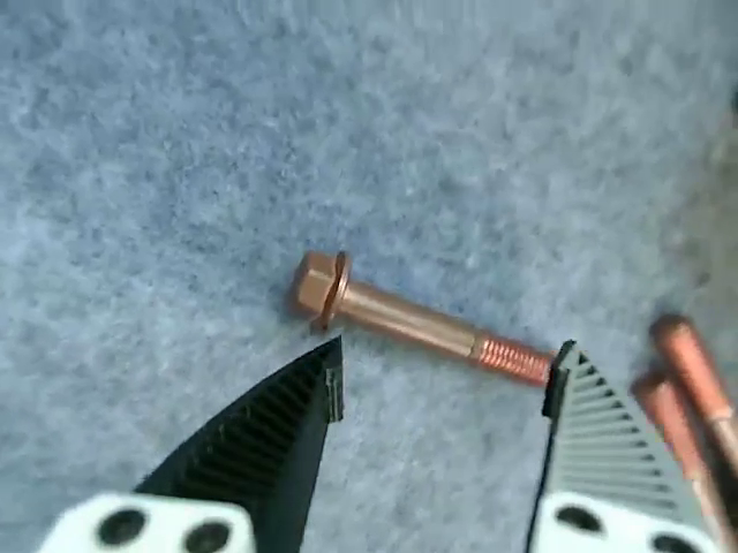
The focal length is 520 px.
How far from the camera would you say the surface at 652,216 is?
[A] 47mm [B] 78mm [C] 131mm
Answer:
C
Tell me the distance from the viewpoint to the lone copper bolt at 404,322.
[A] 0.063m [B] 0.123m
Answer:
B
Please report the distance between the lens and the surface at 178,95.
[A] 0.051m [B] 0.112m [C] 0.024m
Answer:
B
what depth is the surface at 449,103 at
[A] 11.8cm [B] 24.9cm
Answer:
A
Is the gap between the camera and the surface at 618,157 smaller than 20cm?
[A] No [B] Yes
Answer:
B
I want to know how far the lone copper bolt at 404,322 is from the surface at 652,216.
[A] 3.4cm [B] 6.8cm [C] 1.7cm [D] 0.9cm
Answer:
B
